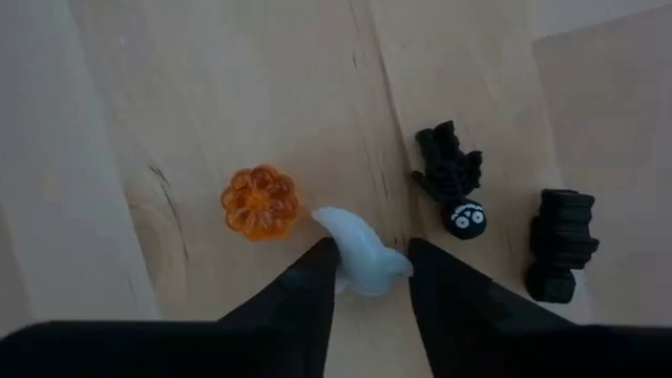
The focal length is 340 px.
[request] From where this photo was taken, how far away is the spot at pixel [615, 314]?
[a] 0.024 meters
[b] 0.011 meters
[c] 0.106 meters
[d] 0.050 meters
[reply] c
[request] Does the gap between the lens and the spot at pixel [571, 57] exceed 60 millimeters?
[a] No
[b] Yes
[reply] b
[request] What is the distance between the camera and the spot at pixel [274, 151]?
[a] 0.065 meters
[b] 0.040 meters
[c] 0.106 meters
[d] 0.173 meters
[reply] c
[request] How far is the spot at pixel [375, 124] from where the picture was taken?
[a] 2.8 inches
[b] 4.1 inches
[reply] b
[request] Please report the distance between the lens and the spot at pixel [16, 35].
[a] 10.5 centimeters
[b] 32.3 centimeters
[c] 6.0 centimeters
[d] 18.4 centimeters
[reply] a
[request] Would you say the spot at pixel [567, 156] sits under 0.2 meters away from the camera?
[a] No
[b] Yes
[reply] b
